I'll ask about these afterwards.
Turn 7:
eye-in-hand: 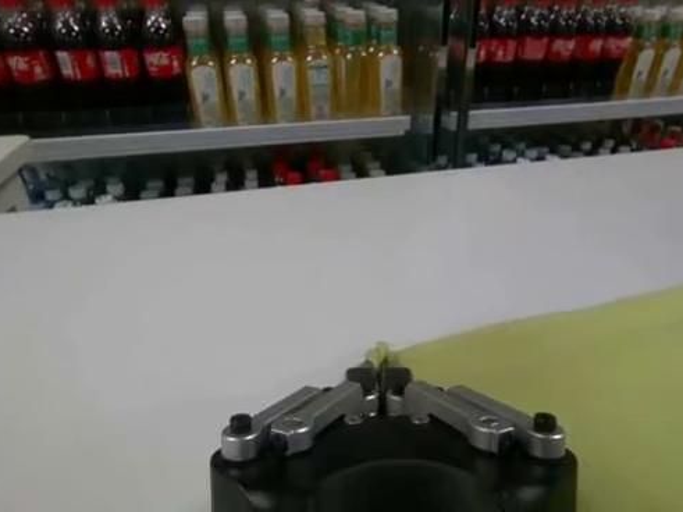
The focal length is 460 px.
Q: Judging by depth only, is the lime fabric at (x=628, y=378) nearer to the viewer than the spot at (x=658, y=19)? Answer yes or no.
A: Yes.
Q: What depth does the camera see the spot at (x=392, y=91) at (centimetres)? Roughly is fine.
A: ~93 cm.
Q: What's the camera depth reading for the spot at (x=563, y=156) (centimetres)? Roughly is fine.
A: ~121 cm.
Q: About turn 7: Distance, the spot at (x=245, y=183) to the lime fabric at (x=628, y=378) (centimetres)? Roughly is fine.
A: ~89 cm.
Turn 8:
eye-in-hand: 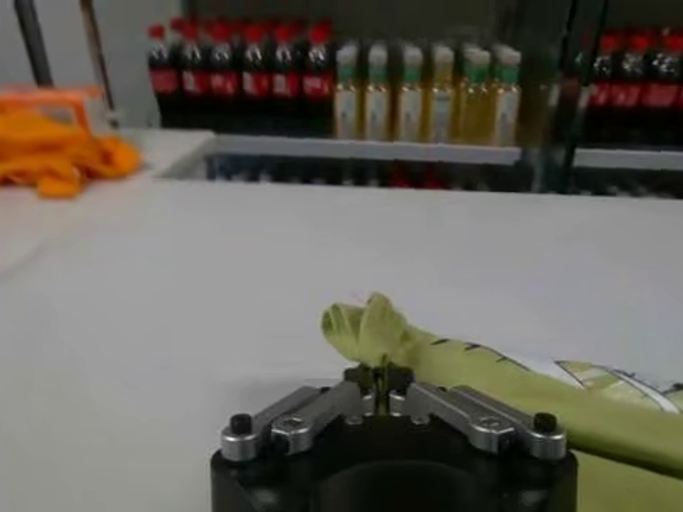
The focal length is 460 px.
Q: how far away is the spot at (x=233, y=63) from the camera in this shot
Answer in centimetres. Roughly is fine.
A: ~102 cm.
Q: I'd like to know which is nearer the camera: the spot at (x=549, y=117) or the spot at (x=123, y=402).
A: The spot at (x=123, y=402).
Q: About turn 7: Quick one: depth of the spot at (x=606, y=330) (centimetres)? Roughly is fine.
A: ~26 cm.
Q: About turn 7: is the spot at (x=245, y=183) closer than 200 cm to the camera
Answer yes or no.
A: Yes.
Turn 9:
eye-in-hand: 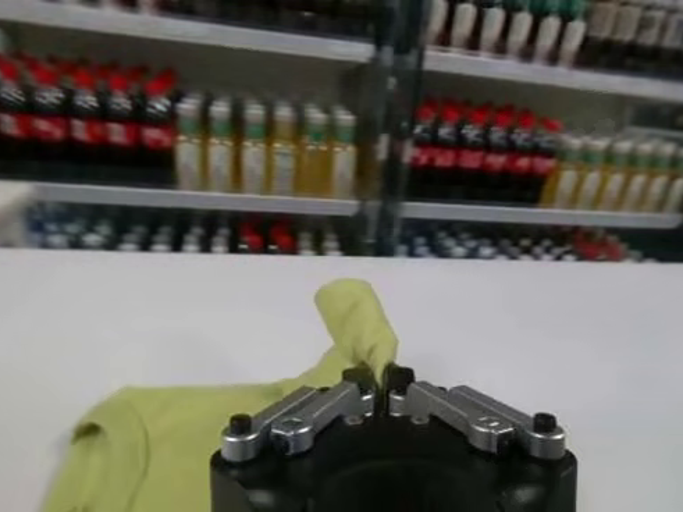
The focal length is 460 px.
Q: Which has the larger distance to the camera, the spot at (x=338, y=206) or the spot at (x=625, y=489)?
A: The spot at (x=338, y=206).
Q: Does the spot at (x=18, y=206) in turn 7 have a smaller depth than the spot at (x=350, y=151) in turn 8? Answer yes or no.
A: Yes.
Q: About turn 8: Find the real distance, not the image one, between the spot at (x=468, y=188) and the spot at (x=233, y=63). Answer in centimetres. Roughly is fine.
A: ~67 cm.
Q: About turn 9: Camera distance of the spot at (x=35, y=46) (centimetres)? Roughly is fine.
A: ~118 cm.
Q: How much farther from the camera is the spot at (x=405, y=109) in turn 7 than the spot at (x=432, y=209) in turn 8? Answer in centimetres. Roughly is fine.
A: 42 cm.
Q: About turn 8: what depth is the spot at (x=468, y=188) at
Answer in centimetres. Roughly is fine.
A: ~124 cm.
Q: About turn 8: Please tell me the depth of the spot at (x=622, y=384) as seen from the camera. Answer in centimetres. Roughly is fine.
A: ~27 cm.
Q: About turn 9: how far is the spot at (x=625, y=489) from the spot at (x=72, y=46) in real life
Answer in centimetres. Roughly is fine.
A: ~143 cm.
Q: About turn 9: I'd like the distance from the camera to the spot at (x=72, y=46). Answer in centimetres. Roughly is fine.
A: ~119 cm.
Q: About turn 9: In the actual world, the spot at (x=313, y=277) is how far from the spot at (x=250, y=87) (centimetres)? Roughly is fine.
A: ~91 cm.
